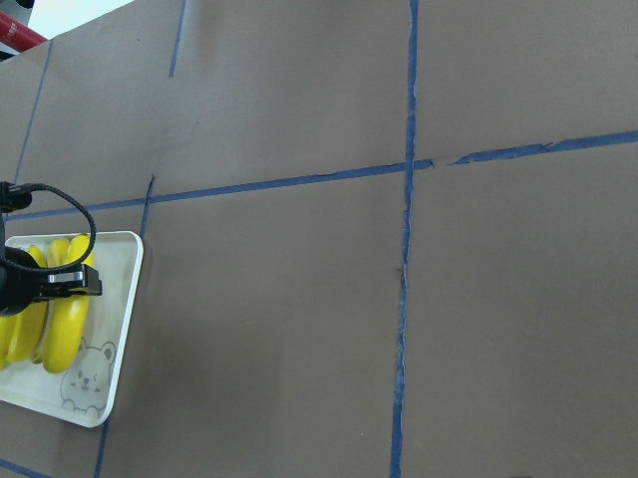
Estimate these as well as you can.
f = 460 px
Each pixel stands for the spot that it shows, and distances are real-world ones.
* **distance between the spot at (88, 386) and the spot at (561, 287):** 60.3 centimeters
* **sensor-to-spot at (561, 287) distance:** 38.1 centimeters
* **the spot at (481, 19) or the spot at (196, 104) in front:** The spot at (481, 19)
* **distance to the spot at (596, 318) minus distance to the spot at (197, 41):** -35.3 centimeters
